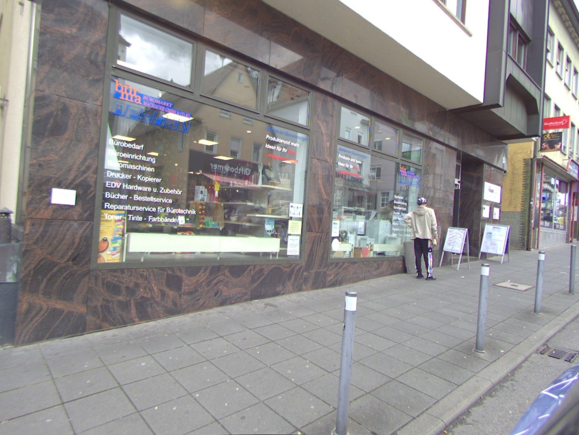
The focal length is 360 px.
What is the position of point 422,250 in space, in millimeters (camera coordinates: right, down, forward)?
(2835, 672, 7924)

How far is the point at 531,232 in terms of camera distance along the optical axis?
1476 cm

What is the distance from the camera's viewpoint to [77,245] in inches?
142

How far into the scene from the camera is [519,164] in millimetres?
15062

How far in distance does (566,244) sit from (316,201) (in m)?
16.7

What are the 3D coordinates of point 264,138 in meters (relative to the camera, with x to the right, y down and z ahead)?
(-0.72, -2.14, 10.06)

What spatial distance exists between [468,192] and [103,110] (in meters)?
11.0

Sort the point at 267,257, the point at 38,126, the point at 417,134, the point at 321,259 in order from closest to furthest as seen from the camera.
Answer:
the point at 38,126
the point at 267,257
the point at 321,259
the point at 417,134

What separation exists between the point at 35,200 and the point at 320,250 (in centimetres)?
420

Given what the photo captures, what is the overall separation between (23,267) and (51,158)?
107 centimetres

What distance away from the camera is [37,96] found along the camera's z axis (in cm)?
332

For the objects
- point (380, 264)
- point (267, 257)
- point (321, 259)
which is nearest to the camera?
point (267, 257)

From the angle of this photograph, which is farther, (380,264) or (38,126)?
(380,264)

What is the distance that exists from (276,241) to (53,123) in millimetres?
3402

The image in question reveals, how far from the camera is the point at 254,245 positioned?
543cm

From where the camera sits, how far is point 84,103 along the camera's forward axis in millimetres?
3610

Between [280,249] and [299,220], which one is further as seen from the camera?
[280,249]

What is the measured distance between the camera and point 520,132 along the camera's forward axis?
11.4 m

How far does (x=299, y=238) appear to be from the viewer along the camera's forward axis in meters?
5.97

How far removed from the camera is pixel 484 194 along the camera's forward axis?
37.7 ft

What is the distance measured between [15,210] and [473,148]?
1079 cm

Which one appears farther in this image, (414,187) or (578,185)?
(578,185)

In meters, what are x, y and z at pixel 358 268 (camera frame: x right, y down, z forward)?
(1.33, 0.94, 7.10)
